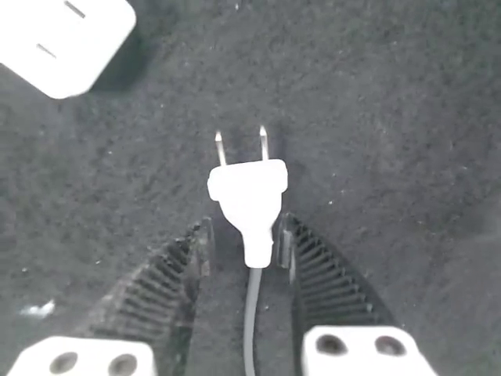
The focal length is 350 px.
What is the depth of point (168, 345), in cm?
8.2
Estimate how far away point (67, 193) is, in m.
0.117
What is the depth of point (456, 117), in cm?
11.7
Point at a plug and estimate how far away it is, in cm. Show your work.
Pixel: (247, 189)
Edge pixels: (208, 188), (281, 201)
Apparent size = √((281 - 208)² + (201 - 188)²) = 74 px
Actual size ≈ 2.4 cm
Depth = focal length · actual size / apparent size = 350 · 2.4 / 74 = 11.4 cm
